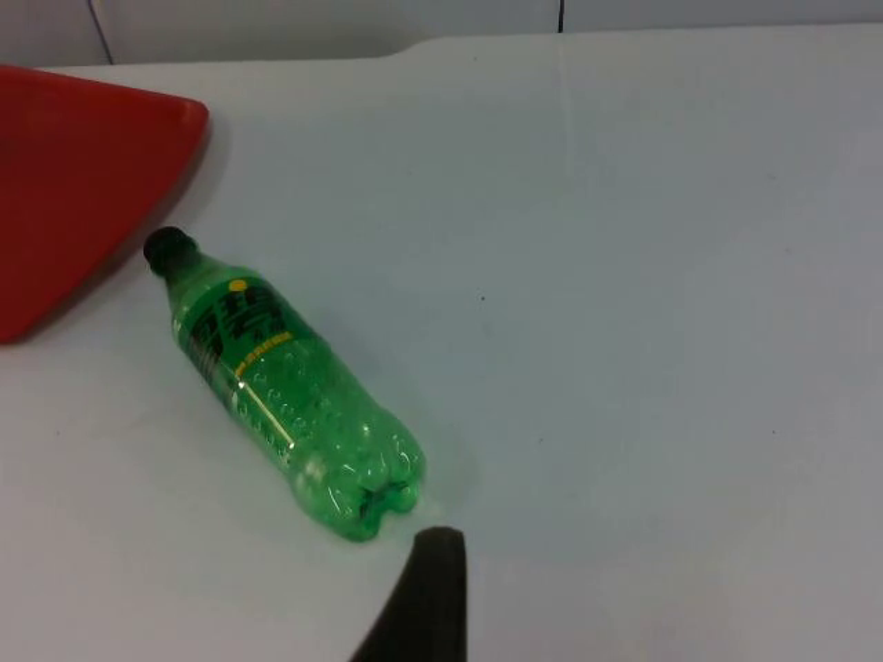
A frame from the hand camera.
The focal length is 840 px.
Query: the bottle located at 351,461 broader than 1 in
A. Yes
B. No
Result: A
